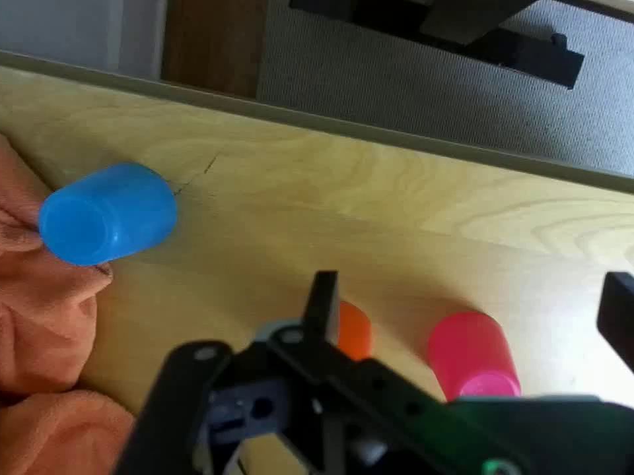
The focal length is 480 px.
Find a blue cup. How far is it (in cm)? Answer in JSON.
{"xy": [109, 215], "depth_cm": 34.0}
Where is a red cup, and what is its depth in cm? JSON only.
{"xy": [469, 358], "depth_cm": 38.5}
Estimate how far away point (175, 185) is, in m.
0.42
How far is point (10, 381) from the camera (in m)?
0.43
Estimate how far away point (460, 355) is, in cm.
39.3
